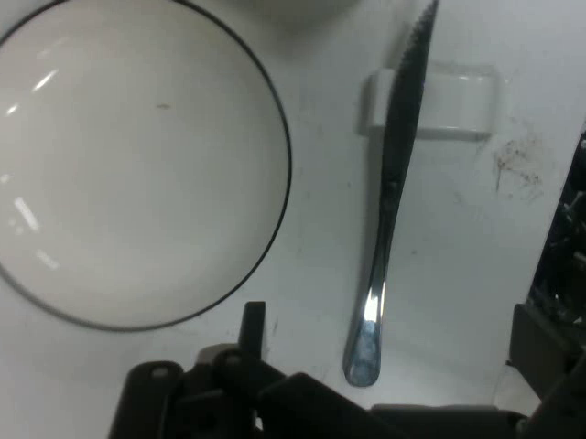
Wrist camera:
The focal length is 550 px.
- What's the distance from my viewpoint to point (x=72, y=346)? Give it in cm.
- Roughly 33.4 cm
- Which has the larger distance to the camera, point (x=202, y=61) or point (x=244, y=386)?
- Point (x=202, y=61)
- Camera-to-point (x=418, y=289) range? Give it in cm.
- Roughly 32.6 cm
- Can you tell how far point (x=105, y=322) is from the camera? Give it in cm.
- Roughly 32.5 cm
